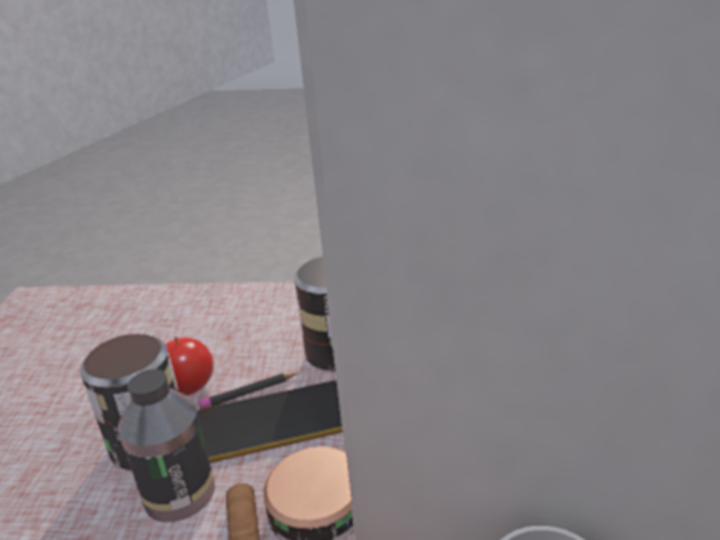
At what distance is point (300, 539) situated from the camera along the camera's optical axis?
1.832 ft

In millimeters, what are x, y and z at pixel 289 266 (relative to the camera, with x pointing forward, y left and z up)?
(2775, 281, 16)

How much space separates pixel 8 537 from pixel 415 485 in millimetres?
366

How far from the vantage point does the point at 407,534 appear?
0.510 metres

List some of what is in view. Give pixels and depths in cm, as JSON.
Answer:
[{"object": "can", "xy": [310, 499], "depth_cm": 56.8}, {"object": "phone", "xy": [270, 421], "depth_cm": 69.0}, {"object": "pen", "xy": [246, 390], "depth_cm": 73.3}, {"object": "bottle", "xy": [166, 448], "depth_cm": 56.5}]

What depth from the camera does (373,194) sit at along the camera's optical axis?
1.222ft

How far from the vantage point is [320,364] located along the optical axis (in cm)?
75.5

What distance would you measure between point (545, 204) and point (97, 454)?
1.748ft

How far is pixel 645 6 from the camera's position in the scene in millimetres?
272

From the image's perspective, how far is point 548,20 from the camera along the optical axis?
290mm

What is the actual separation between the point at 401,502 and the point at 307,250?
2.404 metres

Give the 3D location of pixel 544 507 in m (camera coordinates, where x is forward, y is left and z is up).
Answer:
(0.440, -0.119, -0.154)

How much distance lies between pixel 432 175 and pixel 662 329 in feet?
0.468

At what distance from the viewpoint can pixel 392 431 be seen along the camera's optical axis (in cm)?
46.1

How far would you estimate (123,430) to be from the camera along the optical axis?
57.0cm

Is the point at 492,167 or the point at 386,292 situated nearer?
the point at 492,167
